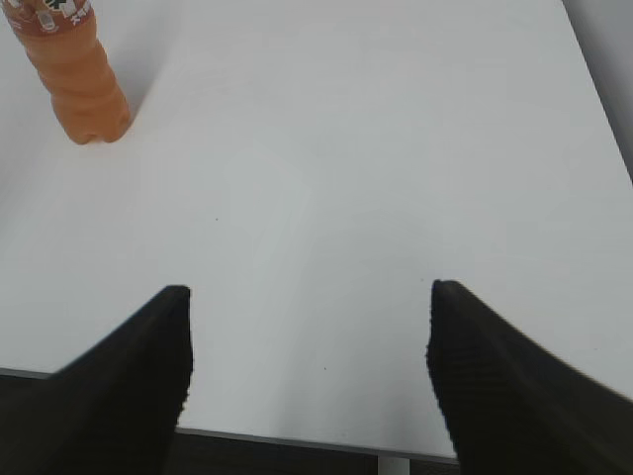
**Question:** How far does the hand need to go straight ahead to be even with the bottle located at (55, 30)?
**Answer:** 253 millimetres from the fingertips.

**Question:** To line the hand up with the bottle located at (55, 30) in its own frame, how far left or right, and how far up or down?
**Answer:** Go 166 millimetres left and 53 millimetres up.

